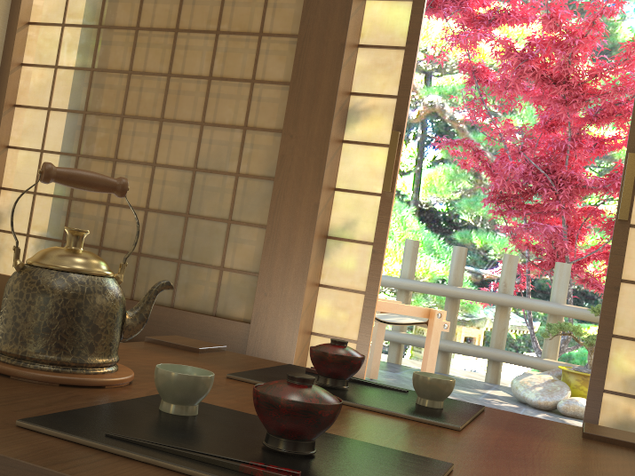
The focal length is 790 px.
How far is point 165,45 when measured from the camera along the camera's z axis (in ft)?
14.3

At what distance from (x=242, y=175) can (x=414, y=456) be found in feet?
10.8

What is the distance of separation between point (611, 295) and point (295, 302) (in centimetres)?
145

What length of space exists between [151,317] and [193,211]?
23.9 inches

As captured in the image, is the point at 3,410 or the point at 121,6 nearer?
the point at 3,410

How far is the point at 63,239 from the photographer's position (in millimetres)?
4449

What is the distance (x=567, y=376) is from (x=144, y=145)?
3205 mm

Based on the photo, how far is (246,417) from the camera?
39.1 inches

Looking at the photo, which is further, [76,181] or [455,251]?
[455,251]

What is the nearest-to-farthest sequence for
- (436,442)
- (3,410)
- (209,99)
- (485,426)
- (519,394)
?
(3,410)
(436,442)
(485,426)
(209,99)
(519,394)

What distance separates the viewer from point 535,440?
1239 mm

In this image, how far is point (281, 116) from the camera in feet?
13.4

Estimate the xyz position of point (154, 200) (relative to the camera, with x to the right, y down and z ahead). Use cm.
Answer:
(-90, -21, 429)

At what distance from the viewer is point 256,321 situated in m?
3.92

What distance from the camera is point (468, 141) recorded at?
7142 mm

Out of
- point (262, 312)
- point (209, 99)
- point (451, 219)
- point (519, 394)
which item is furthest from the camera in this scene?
point (451, 219)

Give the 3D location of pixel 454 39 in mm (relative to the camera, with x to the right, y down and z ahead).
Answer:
(1049, -1525, 6137)

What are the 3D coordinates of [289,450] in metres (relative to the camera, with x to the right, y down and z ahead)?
(-0.03, 0.23, 0.83)

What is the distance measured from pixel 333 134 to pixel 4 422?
323cm

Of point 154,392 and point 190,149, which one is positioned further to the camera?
point 190,149

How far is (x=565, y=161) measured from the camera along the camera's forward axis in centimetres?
672

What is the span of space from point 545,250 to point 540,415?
6.69 feet

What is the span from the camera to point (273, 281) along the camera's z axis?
391 centimetres
